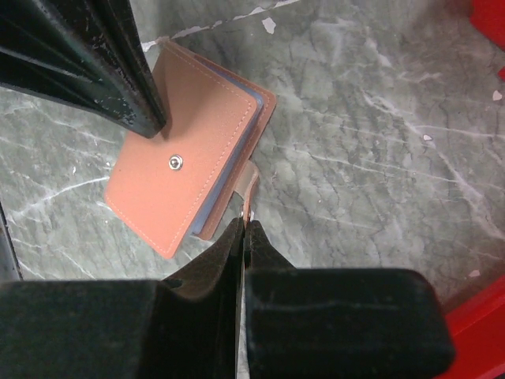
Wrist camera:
> In an image editor, if I drag the gripper horizontally until it overlaps the wallet near (174, 181), which direction, right or left, do I drag?
left
> To grab the wallet near (174, 181), should the operator jog the gripper to the right or left, as seen in the camera image?
left
> For someone looking through this camera's viewfinder, is the small metal snap stud near (176, 159) on their right or left?
left
